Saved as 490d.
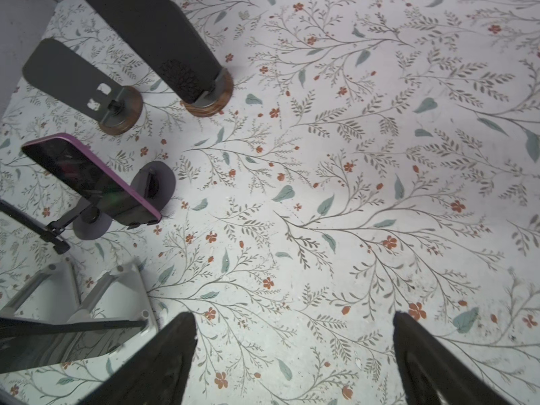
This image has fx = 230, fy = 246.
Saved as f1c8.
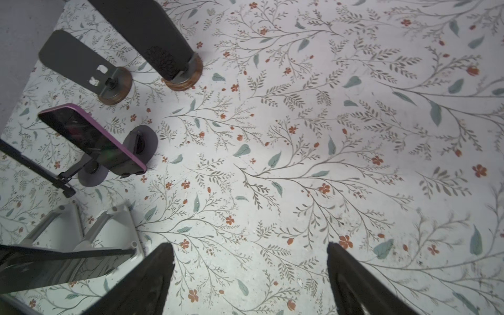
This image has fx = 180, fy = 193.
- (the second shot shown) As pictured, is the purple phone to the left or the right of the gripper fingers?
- left
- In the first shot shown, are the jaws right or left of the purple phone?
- right
